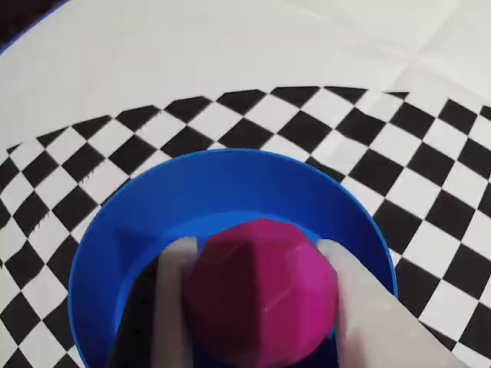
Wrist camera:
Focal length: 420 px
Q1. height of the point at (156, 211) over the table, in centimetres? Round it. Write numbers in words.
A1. Two centimetres.

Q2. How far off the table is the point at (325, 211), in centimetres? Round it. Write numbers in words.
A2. Two centimetres.

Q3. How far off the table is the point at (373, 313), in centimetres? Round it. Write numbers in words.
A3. Seven centimetres.

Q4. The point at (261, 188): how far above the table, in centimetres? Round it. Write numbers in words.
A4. Two centimetres.

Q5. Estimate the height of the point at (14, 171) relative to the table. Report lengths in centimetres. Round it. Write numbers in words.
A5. Zero centimetres.

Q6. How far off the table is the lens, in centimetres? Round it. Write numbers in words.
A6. Fifteen centimetres.

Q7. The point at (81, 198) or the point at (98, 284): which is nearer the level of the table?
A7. The point at (81, 198).

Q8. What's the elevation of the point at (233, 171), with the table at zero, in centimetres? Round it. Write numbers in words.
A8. Three centimetres.

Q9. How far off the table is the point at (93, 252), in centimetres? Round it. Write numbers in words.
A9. Four centimetres.

